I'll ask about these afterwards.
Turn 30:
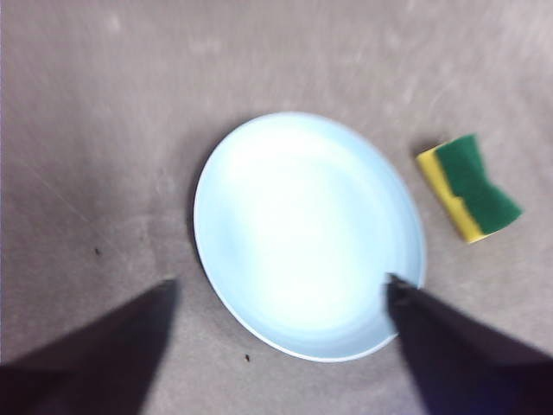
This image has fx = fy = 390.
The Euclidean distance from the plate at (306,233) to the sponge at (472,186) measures 192 millimetres.
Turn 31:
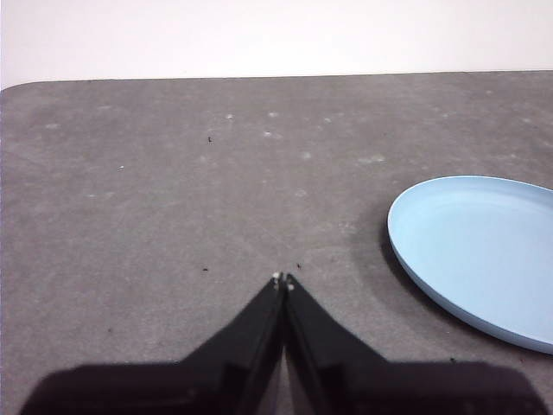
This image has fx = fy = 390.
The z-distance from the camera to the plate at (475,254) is 322 millimetres.
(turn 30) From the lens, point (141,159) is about 300 millimetres away.
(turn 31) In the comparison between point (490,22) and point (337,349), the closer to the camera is point (337,349).
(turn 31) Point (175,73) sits 730 millimetres from the camera.
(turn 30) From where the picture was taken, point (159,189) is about 297 millimetres away.
